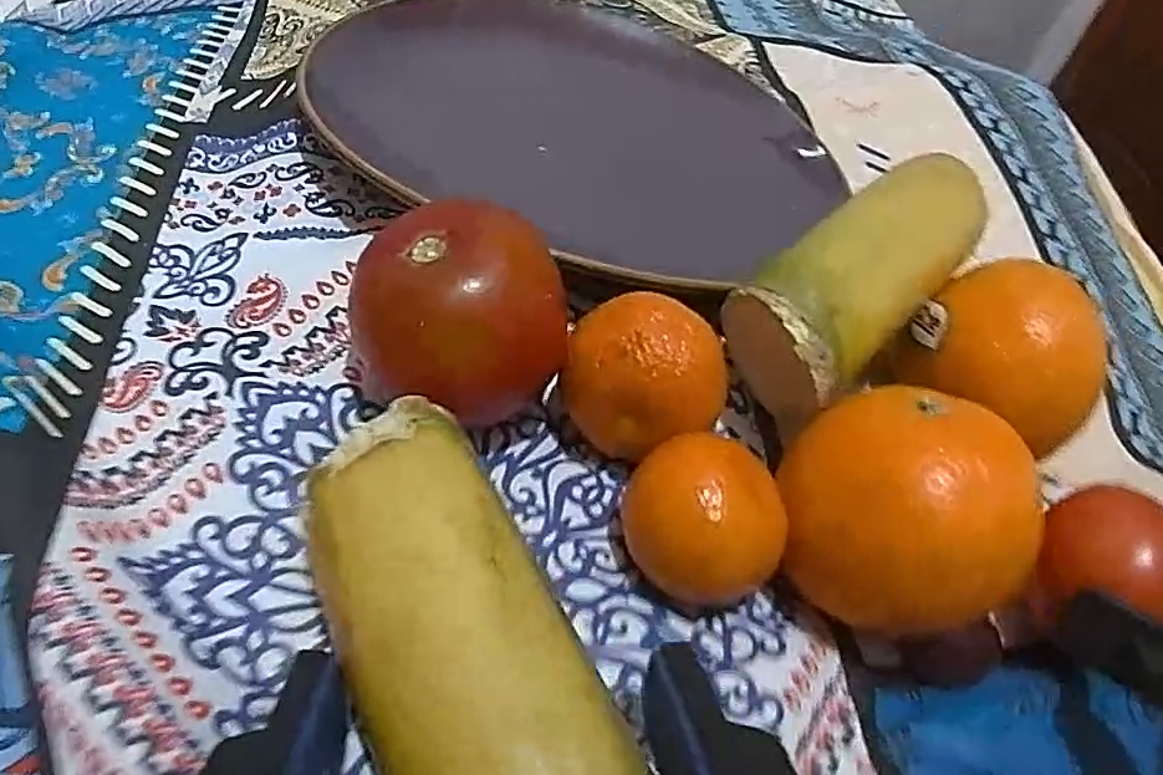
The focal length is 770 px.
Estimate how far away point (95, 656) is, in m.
0.109
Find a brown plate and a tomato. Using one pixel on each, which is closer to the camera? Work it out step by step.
Brown plate: at (570, 143), depth ≈ 24.0 cm
Tomato: at (455, 311), depth ≈ 14.4 cm
Comparison: 14.4 < 24.0
Answer: tomato
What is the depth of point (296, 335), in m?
0.178
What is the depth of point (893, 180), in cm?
18.5
